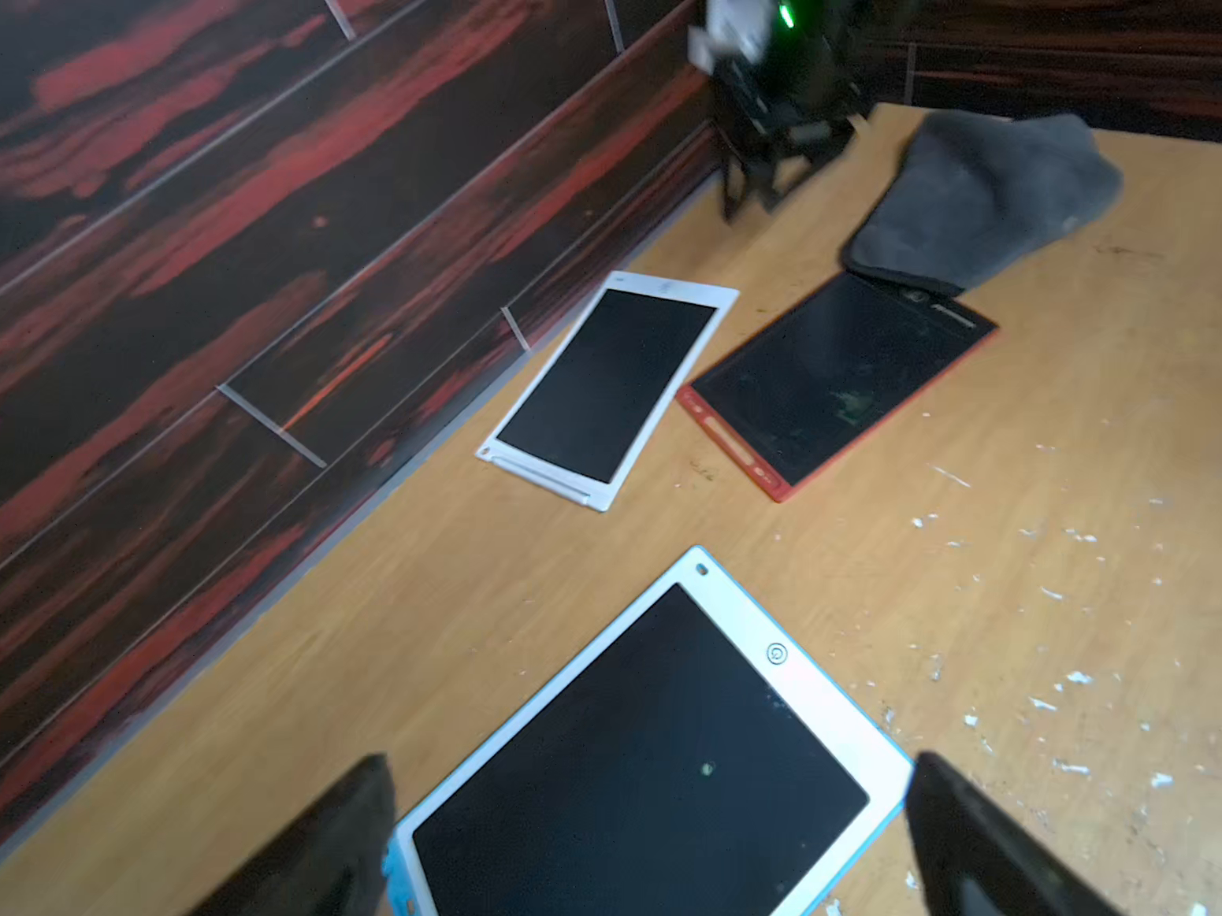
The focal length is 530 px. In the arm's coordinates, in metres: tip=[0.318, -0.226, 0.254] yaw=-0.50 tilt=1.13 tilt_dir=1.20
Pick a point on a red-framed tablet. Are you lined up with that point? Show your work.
Red-framed tablet: pixel (840, 376)
Spot straight below the gripper: (760, 859)
Error right in the image ≈ 0.107 m
Error up in the image ≈ 0.299 m
Image right, in the arm's axes = (cos(yaw), sin(yaw)) = (cos(-0.50), sin(-0.50)) = (0.878, -0.479)
Image up, in the arm's axes = (-sin(yaw), cos(yaw)) = (0.479, 0.878)
Move = error right · image right + error up · image up = 0.107 · (0.878, -0.479) + 0.299 · (0.479, 0.878) = (0.237, 0.211) m
Goal = tip + move = (0.318, -0.226) + (0.237, 0.211) = (0.555, -0.015) m
Distance to move = √(0.237² + 0.211²) = 0.317 m
Lined up (within 0.02 m)? 0.317 ≥ 0.02, so no
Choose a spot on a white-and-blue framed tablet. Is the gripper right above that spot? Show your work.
White-and-blue framed tablet: pixel (599, 832)
Spot straight below the gripper: (760, 859)
Error right in the image ≈ -0.090 m
Error up in the image ≈ 0.013 m
Image right, in the arm's axes = (cos(yaw), sin(yaw)) = (cos(-0.50), sin(-0.50)) = (0.878, -0.479)
Image up, in the arm's axes = (-sin(yaw), cos(yaw)) = (0.479, 0.878)
Move = error right · image right + error up · image up = -0.090 · (0.878, -0.479) + 0.013 · (0.479, 0.878) = (-0.073, 0.055) m
Goal = tip + move = (0.318, -0.226) + (-0.073, 0.055) = (0.245, -0.171) m
Distance to move = √((-0.073)² + 0.055²) = 0.091 m
Lined up (within 0.02 m)? 0.091 ≥ 0.02, so no
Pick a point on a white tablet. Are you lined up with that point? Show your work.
White tablet: pixel (603, 384)
Spot straight below the gripper: (760, 859)
Error right in the image ≈ -0.095 m
Error up in the image ≈ 0.348 m
Image right, in the arm's axes = (cos(yaw), sin(yaw)) = (cos(-0.50), sin(-0.50)) = (0.878, -0.479)
Image up, in the arm's axes = (-sin(yaw), cos(yaw)) = (0.479, 0.878)
Move = error right · image right + error up · image up = -0.095 · (0.878, -0.479) + 0.348 · (0.479, 0.878) = (0.083, 0.351) m
Goal = tip + move = (0.318, -0.226) + (0.083, 0.351) = (0.401, 0.125) m
Distance to move = √(0.083² + 0.351²) = 0.361 m
Lined up (within 0.02 m)? 0.361 ≥ 0.02, so no
